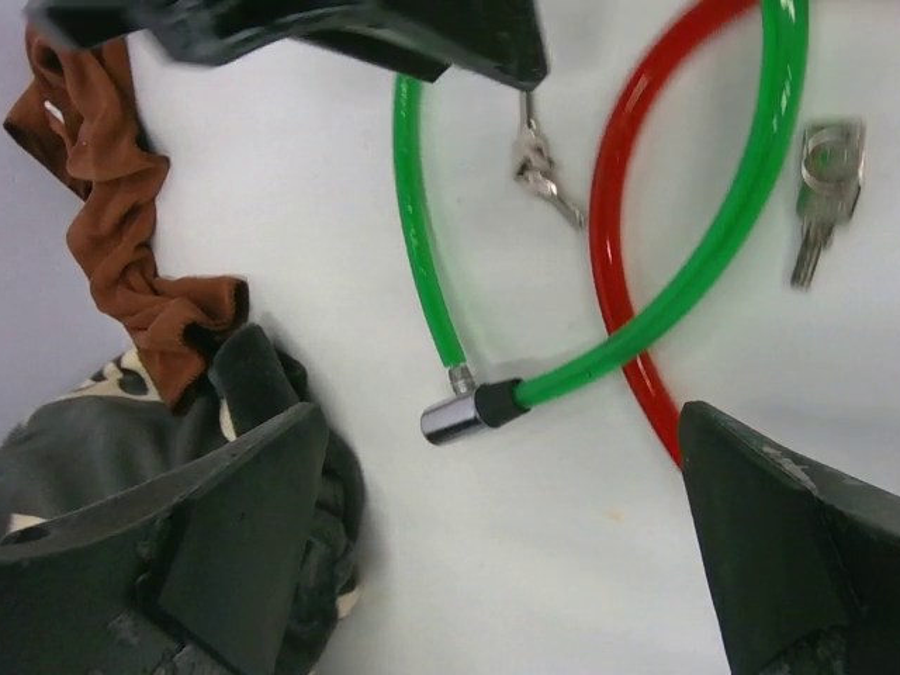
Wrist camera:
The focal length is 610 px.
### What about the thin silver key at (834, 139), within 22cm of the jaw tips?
yes

